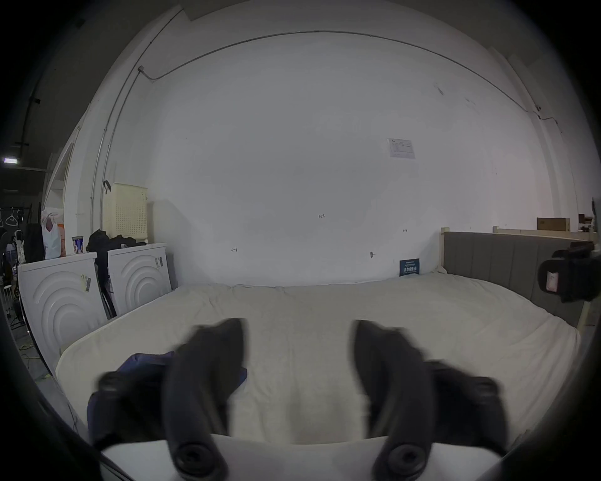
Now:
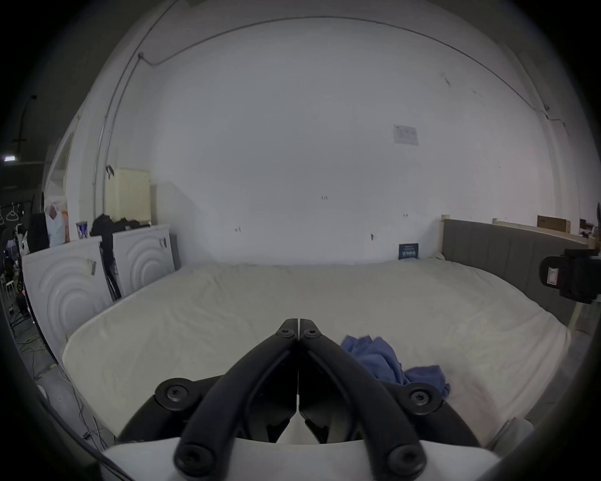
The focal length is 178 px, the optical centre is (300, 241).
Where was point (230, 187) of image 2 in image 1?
[227, 206]
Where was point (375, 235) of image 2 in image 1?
[375, 253]
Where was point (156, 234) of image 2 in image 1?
[151, 253]
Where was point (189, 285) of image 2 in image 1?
[184, 306]
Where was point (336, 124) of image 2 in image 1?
[332, 140]
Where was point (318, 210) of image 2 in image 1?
[316, 229]
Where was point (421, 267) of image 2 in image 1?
[424, 283]
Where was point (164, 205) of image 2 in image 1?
[160, 224]
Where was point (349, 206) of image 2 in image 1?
[347, 224]
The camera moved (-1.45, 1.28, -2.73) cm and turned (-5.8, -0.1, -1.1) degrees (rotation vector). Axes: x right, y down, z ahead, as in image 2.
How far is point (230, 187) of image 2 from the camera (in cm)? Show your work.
Same point in image 1: (227, 206)
Lens distortion: small
Without the rotation = (227, 206) rotated by (5.8, 0.1, 1.1) degrees = (226, 185)
Parallax in x = 226 − 230 = -4 px, too small to triangulate
Depth ≈ 122.8 cm
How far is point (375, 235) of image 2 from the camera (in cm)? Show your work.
Same point in image 1: (375, 253)
Lens distortion: small
Without the rotation = (375, 253) rotated by (5.8, 0.1, 1.1) degrees = (375, 236)
Parallax in y = 236 − 235 = 1 px, too small to triangulate
Depth ≈ 120.7 cm
